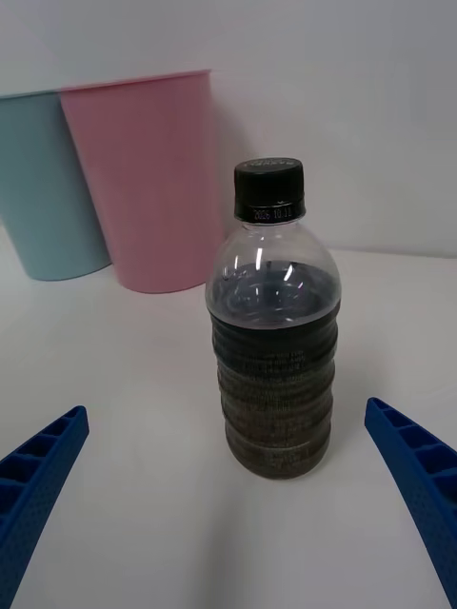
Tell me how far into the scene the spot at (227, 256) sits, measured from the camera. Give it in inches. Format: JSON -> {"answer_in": 6.9}
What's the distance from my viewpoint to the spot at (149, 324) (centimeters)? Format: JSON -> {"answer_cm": 39.0}
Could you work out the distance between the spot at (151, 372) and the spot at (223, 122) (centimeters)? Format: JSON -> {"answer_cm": 32.7}
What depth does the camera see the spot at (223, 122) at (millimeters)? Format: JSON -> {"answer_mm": 467}
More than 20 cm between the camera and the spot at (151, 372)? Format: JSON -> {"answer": true}
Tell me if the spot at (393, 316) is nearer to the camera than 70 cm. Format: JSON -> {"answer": true}
